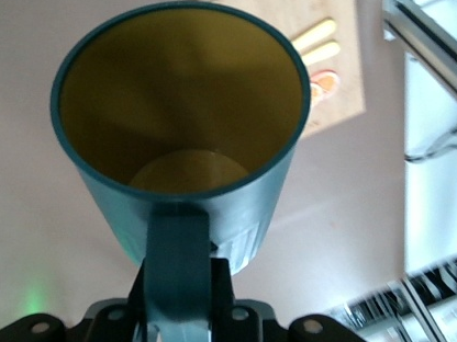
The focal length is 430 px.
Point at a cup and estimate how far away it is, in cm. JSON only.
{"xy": [181, 122], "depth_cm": 19.1}
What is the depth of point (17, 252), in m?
0.815
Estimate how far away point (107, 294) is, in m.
1.026
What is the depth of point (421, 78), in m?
0.756
